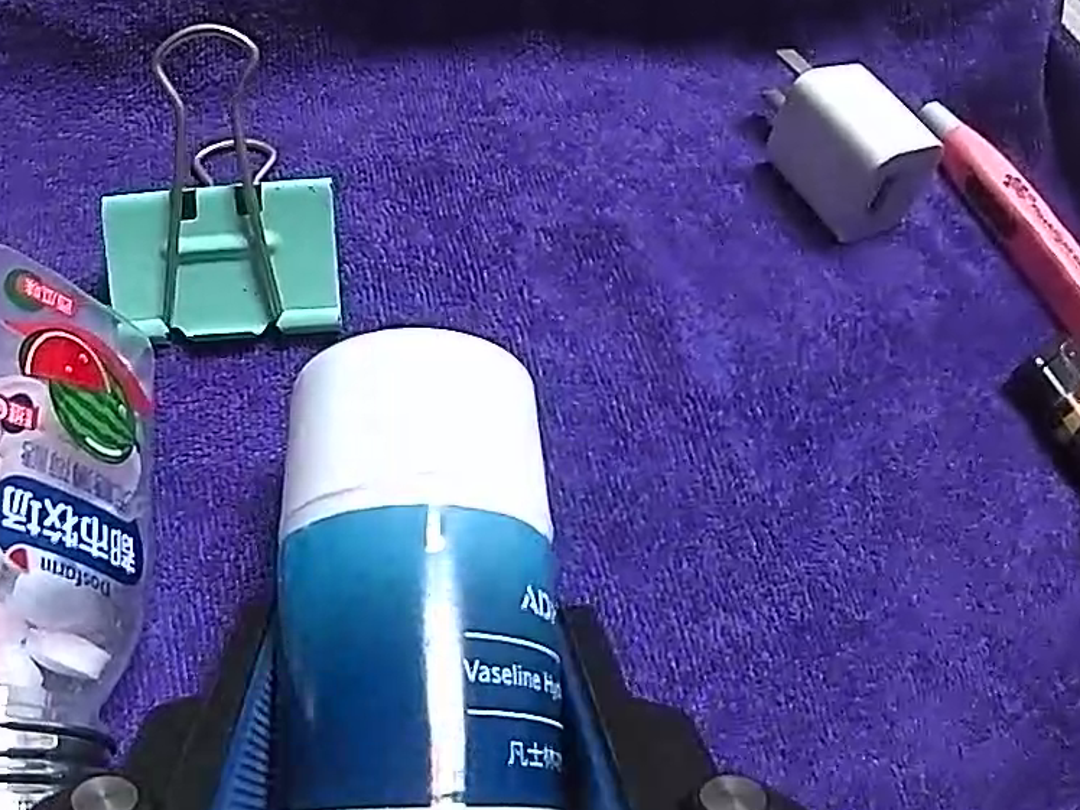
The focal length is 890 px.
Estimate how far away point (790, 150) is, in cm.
17.6
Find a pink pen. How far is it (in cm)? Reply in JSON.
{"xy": [1002, 199], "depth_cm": 17.5}
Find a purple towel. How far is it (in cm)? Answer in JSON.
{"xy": [817, 533], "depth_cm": 13.9}
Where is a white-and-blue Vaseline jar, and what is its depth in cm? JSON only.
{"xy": [416, 793], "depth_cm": 8.4}
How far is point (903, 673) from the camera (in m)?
0.126
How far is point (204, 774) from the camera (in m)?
0.079
